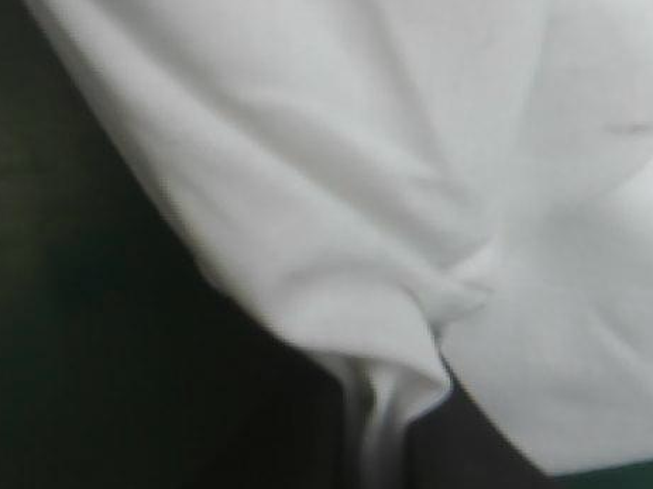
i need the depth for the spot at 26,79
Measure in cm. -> 10.0
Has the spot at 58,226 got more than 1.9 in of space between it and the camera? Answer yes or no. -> yes
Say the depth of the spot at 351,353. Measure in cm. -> 10.1
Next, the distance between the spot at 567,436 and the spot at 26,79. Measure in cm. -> 10.1
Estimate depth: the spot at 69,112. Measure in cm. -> 10.2
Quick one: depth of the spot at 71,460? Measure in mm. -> 122
